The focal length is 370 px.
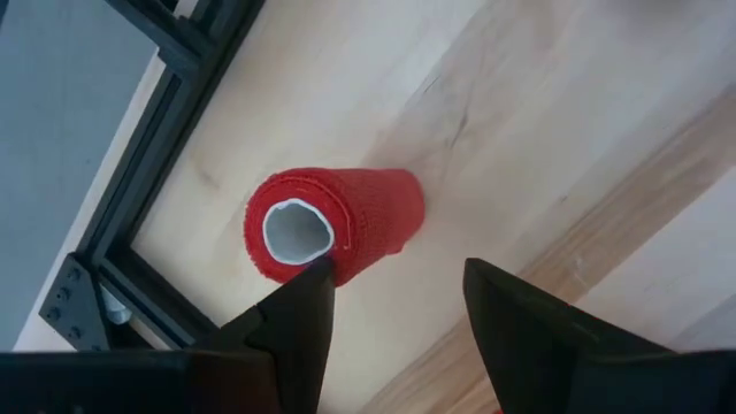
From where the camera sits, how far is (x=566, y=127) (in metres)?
0.181

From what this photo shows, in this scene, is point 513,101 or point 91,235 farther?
point 91,235

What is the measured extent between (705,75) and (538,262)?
11.0 cm

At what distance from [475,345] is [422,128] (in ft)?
0.419

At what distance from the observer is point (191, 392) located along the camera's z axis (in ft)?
0.117

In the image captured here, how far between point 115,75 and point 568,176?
278 millimetres

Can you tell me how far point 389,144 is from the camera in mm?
205

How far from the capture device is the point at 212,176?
9.32 inches

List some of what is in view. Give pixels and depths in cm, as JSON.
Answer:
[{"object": "red tube", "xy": [344, 224], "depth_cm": 11.5}]

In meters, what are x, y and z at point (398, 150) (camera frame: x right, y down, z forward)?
(0.015, -0.033, 0.204)

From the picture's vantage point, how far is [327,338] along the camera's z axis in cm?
9.3

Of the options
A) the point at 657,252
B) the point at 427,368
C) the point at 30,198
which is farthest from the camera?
the point at 30,198

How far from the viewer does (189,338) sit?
0.796ft

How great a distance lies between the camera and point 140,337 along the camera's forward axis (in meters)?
0.273

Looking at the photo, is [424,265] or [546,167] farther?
[424,265]

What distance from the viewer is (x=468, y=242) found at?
0.670 feet

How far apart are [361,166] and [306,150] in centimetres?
3.5

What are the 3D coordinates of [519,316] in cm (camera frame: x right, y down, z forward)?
(3.0, 2.1, 7.5)
